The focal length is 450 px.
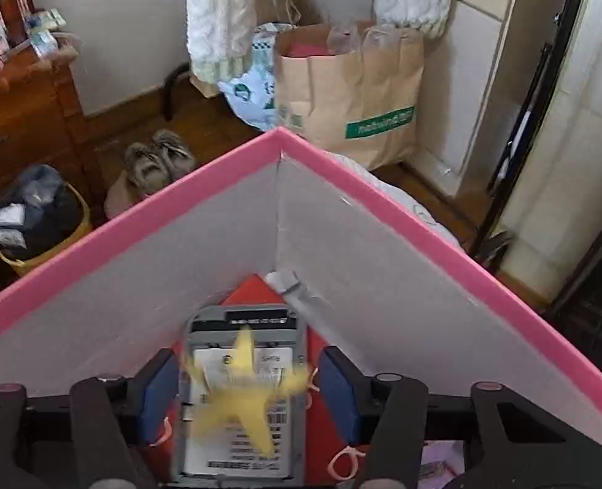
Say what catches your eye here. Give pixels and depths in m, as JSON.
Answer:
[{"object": "yellow star clip", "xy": [241, 391], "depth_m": 0.201}]

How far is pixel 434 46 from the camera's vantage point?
3.346 ft

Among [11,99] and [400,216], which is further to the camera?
[11,99]

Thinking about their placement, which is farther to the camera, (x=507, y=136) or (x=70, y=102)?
(x=507, y=136)

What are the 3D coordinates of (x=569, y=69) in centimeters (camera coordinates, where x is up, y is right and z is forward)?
(32.4, 50.8, 70.1)

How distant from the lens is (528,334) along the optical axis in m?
0.14

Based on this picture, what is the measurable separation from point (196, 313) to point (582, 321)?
742 mm

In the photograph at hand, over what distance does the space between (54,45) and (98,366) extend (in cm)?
81.3

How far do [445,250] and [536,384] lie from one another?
5.9 cm

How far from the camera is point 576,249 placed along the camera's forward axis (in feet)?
2.90

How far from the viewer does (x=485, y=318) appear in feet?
0.49

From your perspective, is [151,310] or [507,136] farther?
[507,136]

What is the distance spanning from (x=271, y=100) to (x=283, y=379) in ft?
3.19

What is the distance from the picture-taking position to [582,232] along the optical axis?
84.9 cm

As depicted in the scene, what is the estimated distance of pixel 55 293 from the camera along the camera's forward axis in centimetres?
14.6

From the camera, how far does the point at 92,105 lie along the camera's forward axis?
1243 mm

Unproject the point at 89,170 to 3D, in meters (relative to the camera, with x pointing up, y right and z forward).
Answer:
(0.176, -0.489, 0.980)

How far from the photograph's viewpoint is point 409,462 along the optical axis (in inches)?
2.48
